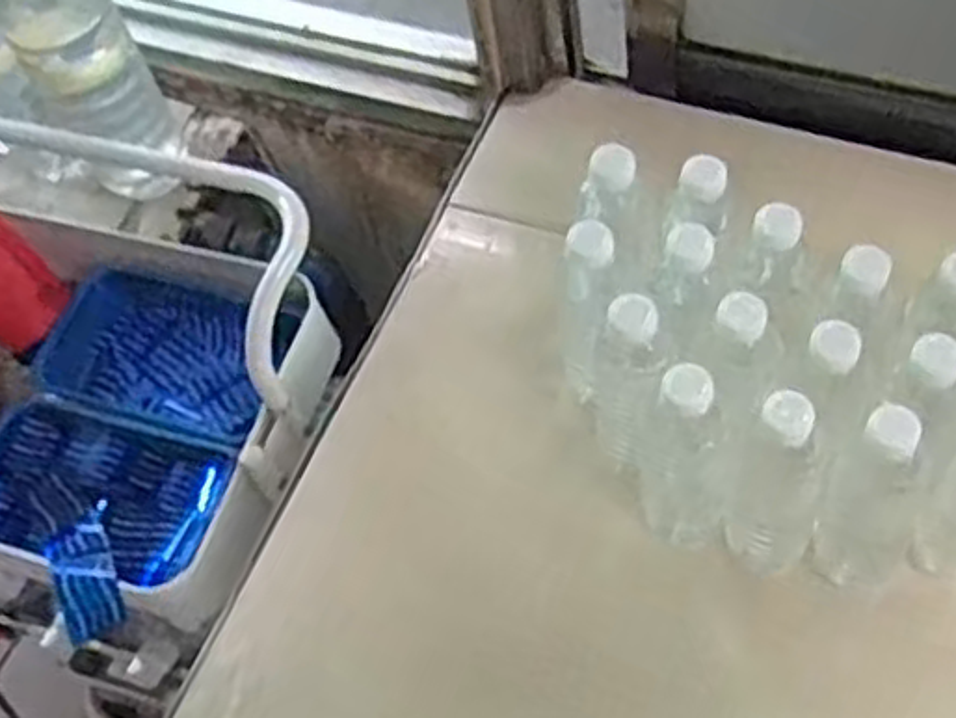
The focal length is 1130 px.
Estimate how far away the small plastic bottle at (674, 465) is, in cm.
70.0
